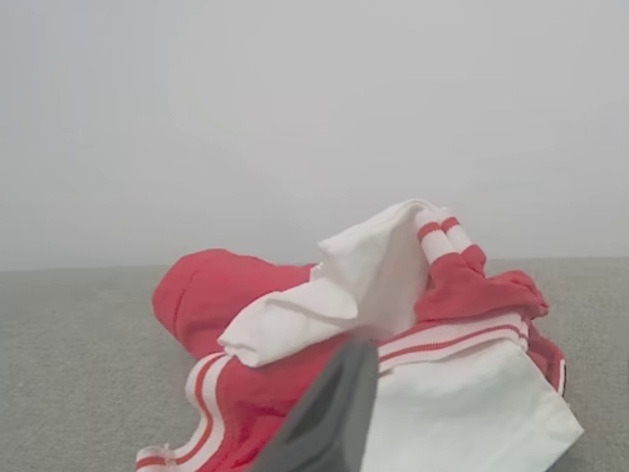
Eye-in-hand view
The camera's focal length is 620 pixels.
Query: Say the depth of the point at (42, 78).
[a] 69cm
[b] 199cm
[c] 117cm
[d] 339cm
Result: a
Query: Quick one: the point at (550, 262) or the point at (124, 155), which is farther out from the camera?
[a] the point at (124, 155)
[b] the point at (550, 262)
Result: a
Query: camera to the point at (254, 182) distance pls
[a] 31cm
[b] 67cm
Result: b
